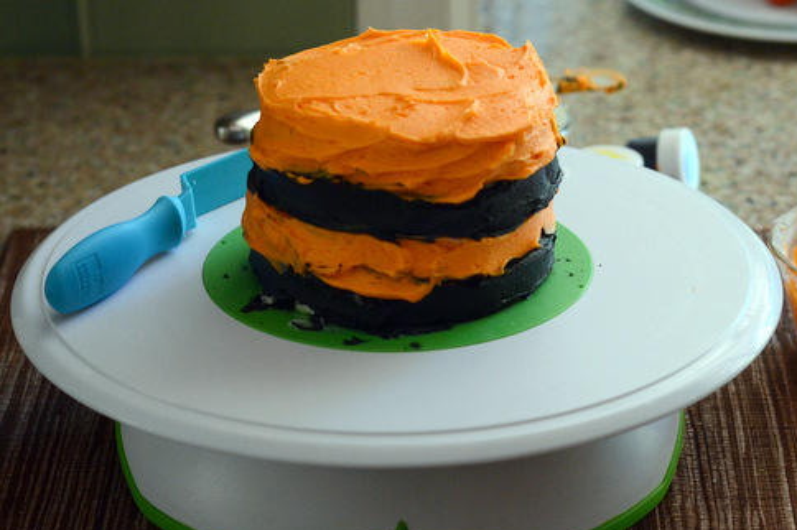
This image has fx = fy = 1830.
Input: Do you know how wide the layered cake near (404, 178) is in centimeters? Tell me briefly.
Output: Probably around 12.2 centimeters.
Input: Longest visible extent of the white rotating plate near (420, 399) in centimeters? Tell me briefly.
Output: Somewhere around 29.6 centimeters.
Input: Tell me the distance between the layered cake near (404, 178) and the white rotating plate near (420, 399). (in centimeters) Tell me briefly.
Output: Roughly 8.6 centimeters.
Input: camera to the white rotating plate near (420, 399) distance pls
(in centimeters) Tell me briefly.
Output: About 70.8 centimeters.
